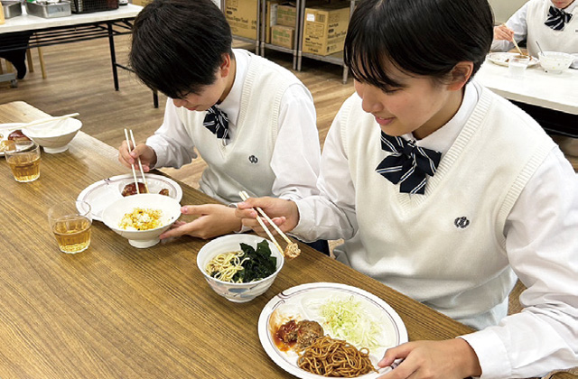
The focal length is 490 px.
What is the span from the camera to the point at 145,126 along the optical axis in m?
4.07

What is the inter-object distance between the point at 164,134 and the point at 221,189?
0.29 meters

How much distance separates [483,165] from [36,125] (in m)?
1.47

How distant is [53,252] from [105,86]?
422 centimetres

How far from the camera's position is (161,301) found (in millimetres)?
1030

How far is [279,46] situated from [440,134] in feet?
16.0

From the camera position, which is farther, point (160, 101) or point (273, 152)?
point (160, 101)

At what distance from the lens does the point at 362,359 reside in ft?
2.98

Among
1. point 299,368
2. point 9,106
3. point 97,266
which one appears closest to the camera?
point 299,368

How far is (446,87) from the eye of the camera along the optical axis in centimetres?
94

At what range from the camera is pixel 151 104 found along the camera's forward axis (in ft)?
15.0

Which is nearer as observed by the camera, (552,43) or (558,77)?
(558,77)

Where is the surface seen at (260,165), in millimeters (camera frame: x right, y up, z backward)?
(-93, 78, -1610)

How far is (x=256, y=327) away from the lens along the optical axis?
97 centimetres

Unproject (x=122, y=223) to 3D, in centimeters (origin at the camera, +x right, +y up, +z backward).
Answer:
(-42, -9, -125)

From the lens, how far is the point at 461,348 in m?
0.88

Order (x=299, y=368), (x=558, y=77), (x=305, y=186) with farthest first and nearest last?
(x=558, y=77), (x=305, y=186), (x=299, y=368)

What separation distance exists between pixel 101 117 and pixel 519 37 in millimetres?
3371

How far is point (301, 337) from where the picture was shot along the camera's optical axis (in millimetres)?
951

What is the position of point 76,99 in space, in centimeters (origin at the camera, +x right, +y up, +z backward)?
(-199, 84, -461)

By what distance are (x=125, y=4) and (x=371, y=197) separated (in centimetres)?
393

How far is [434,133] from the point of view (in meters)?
1.09
